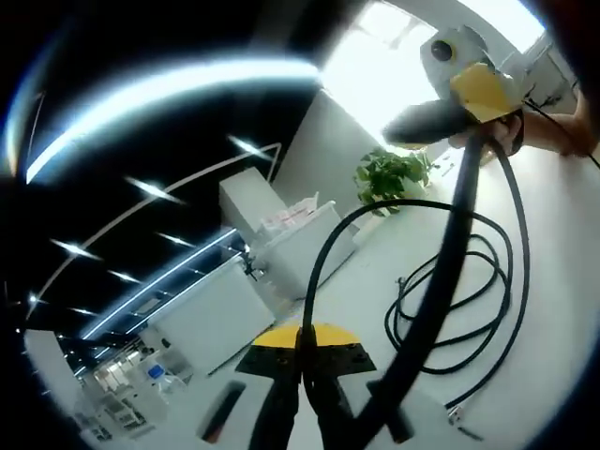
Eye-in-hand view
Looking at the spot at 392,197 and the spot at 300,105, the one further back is the spot at 300,105.
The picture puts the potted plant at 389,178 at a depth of 0.83 m.
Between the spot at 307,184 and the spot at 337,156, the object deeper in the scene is the spot at 307,184.
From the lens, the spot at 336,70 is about 2.07 m away.
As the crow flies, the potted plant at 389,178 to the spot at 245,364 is 0.91 m.
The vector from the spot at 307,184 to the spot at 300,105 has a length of 1.46 m.
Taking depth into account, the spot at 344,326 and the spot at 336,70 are 2.96 m apart.
